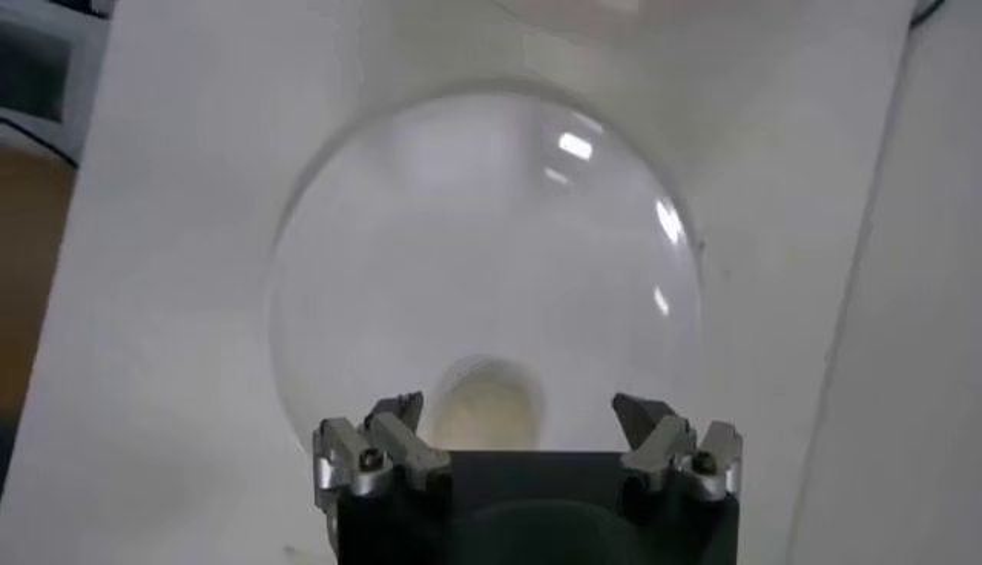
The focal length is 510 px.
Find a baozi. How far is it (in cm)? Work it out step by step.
Pixel: (490, 407)
Edges: (436, 404), (539, 404)
Size in pixels = 539 − 436 = 103 px
Real size ≈ 7.8 cm
Depth = focal length × real size ÷ size in pixels = 510 × 7.8 ÷ 103 = 38.6 cm
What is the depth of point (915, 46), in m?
0.434
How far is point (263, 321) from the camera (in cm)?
34.9
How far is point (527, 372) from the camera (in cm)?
38.7
